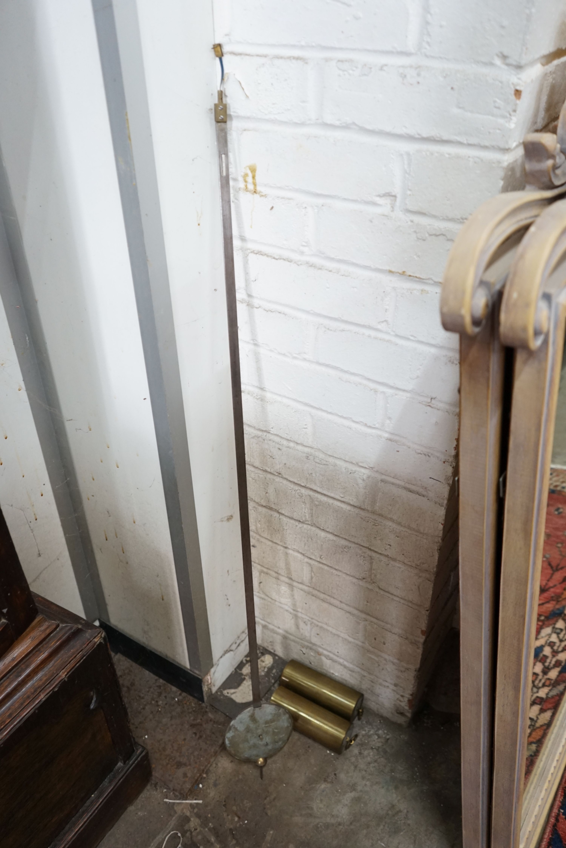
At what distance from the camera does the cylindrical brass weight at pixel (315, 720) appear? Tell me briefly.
Depth: 132 centimeters.

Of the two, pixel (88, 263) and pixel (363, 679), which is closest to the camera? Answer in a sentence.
The nearer one is pixel (88, 263).

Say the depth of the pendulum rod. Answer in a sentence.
Its depth is about 109 centimeters.

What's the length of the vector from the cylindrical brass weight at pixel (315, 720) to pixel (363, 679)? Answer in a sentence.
The distance is about 11 centimeters.

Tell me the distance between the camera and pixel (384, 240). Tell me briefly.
96 centimeters, roughly.

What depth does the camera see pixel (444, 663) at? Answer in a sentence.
It's roughly 144 centimeters from the lens.

